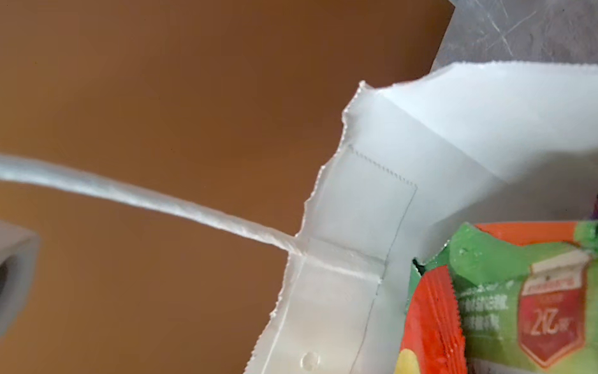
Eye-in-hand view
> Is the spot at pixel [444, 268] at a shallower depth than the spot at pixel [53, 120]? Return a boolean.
true
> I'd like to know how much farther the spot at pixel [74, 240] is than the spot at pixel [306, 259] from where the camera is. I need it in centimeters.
30.6 centimetres
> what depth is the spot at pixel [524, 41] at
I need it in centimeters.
43.2 centimetres
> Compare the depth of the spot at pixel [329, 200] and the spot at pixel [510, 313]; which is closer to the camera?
the spot at pixel [510, 313]
